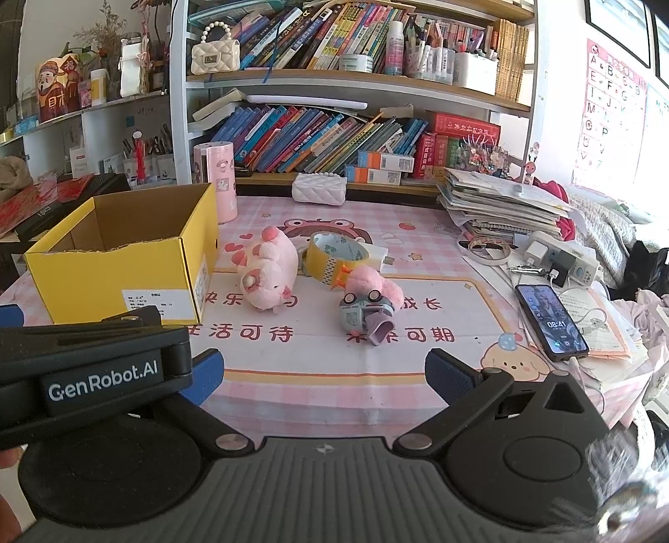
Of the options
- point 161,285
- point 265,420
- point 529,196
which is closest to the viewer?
point 265,420

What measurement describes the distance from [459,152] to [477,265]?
396 millimetres

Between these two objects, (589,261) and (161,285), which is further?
(589,261)

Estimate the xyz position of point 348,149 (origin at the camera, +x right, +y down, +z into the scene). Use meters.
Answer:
(0.069, -0.342, 0.784)

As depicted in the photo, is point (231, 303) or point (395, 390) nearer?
point (395, 390)

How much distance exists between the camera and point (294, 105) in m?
0.735

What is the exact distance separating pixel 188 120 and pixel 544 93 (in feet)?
3.141

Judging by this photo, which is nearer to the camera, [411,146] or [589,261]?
[589,261]

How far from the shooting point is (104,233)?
1.514 ft

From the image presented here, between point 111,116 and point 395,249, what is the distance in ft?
3.535

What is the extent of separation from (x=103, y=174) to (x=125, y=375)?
101.4cm

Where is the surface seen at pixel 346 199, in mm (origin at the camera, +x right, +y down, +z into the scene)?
(63, -203, 798)

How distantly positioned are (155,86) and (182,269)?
29.21 inches

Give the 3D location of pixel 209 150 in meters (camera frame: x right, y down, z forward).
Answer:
(-0.215, -0.241, 0.533)

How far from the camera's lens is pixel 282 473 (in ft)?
0.156

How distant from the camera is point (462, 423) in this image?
0.061 metres

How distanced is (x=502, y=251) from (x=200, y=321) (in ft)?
1.833

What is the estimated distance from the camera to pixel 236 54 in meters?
0.607

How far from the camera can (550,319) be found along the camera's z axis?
1.187 ft

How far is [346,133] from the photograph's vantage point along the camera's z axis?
0.770 meters

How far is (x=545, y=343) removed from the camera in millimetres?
333

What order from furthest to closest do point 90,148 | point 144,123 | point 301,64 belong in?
point 144,123
point 90,148
point 301,64

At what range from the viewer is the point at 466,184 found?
55.9 cm
